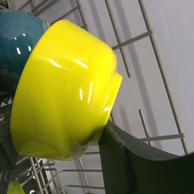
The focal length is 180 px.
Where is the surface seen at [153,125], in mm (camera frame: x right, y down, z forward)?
(71, 36, 249)

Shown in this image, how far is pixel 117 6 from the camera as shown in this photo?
24.1 cm

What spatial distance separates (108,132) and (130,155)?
3.5cm

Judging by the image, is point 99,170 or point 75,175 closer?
point 99,170

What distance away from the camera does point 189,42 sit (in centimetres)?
21.9

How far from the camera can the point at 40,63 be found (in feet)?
0.32

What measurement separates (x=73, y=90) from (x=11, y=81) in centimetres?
13.8

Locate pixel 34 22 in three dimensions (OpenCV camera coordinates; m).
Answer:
(-0.078, -0.094, 0.220)

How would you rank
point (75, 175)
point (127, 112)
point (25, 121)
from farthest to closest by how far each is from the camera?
point (75, 175), point (127, 112), point (25, 121)

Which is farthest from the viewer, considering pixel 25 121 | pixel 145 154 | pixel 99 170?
pixel 99 170

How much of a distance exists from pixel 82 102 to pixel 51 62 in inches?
1.12

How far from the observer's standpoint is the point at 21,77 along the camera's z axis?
96 millimetres

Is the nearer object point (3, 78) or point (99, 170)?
point (3, 78)

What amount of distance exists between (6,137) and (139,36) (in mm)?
182

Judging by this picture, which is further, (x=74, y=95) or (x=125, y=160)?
(x=74, y=95)

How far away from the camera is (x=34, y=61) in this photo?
0.10m

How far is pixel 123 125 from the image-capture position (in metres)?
0.27

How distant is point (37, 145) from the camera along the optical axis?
112mm

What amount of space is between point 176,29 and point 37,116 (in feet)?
0.63

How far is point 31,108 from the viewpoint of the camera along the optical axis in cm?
10.0

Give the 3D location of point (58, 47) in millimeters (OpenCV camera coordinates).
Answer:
(-22, -29, 103)

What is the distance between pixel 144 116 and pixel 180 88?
55 millimetres

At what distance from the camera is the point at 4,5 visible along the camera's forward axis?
0.994ft
